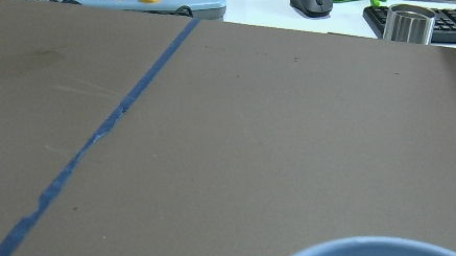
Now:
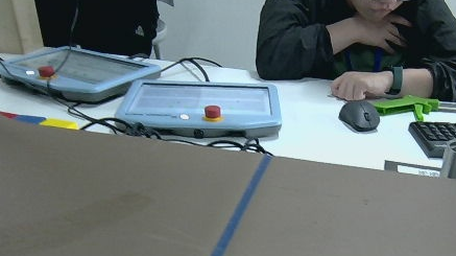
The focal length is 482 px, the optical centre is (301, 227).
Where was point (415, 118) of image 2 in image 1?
[371, 4]
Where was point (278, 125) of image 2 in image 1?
[221, 8]
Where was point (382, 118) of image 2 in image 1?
[336, 4]
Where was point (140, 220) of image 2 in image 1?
[46, 74]
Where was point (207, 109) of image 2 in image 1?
out of view
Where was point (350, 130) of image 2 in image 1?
[301, 15]
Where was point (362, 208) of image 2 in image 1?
[291, 64]
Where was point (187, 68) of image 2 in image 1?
out of view
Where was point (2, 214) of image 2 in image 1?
out of view
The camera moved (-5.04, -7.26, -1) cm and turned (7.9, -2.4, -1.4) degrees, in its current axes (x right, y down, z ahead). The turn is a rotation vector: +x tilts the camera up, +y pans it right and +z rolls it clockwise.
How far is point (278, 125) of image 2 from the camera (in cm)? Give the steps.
Same point in image 1: (221, 8)
Lens distortion: small
With the camera's turn undone = (221, 8) rotated by (-7.9, 2.4, 1.4) degrees = (249, 83)
Disparity in y = 83 − 125 = -42 px
Pixels from centre = 83 − 227 = -144 px
Depth = (focal length × move down − pixels from centre × move ahead) / disparity = (482 × (-7.26) − (-144) × (-1)) / (-42) = (-3499.32 − 144) / (-42) = -3643.32 / (-42) = 86.7 cm
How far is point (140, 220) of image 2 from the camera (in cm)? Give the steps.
Same point in image 1: (46, 74)
Lens distortion: small
With the camera's turn undone = (46, 74) rotated by (-7.9, 2.4, 1.4) degrees = (82, 141)
Disparity in y = 141 − 220 = -79 px
Pixels from centre = 141 − 227 = -86 px
Depth = (focal length × move down − pixels from centre × move ahead) / disparity = (482 × (-7.26) − (-86) × (-1)) / (-79) = (-3499.32 − 86) / (-79) = -3585.32 / (-79) = 45.4 cm
